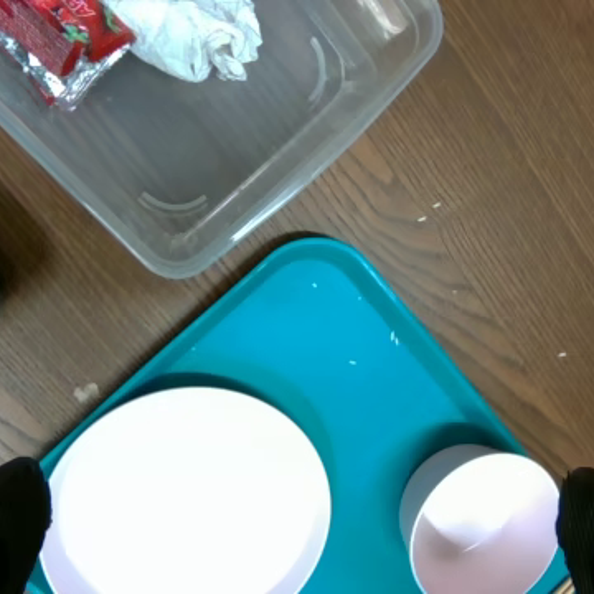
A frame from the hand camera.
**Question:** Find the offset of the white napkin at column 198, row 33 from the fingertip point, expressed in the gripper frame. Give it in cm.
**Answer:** Left by 5.6 cm / up by 7.4 cm / forward by 24.0 cm.

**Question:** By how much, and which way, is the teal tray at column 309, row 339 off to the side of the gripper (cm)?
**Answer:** Right by 0.2 cm.

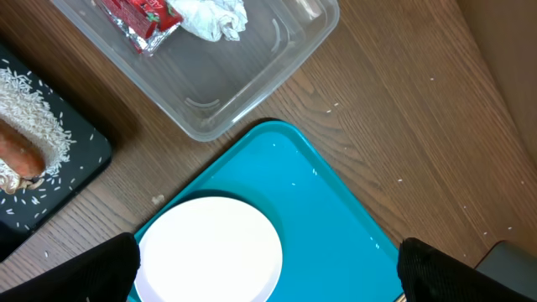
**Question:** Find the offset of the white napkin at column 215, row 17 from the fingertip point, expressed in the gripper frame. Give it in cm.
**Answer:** Left by 5.6 cm / up by 7.4 cm / forward by 23.9 cm.

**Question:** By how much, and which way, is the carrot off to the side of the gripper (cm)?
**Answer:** Left by 25.5 cm.

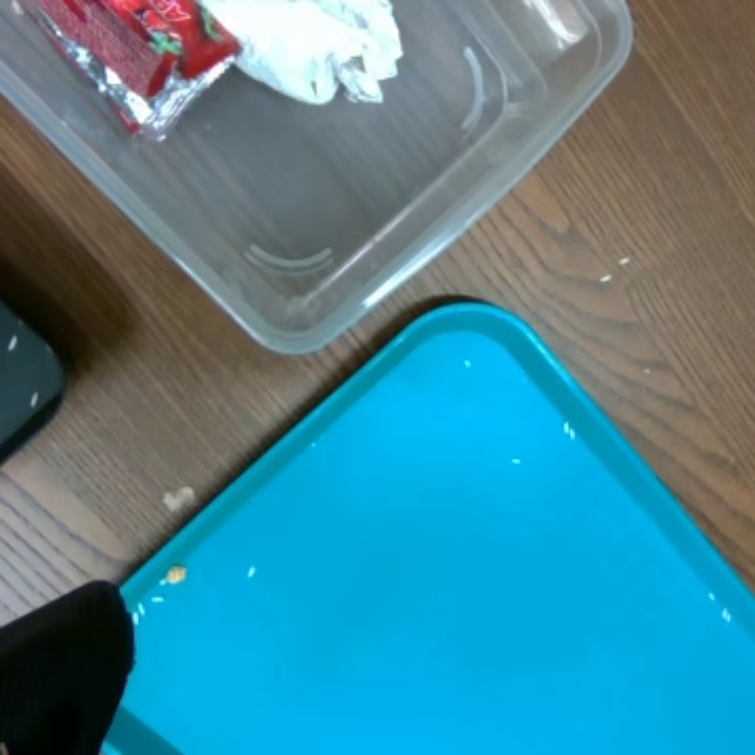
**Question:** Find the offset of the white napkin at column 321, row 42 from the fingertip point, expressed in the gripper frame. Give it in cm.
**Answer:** Left by 5.6 cm / up by 7.4 cm / forward by 23.9 cm.

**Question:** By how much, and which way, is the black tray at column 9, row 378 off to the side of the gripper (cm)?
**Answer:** Left by 19.8 cm.

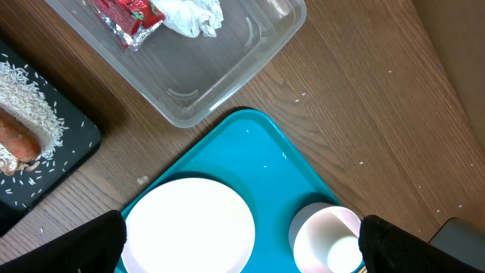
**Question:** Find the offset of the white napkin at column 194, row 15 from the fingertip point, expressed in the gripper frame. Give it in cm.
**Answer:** Left by 5.6 cm / up by 7.4 cm / forward by 23.9 cm.

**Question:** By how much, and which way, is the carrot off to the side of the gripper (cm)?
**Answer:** Left by 25.5 cm.

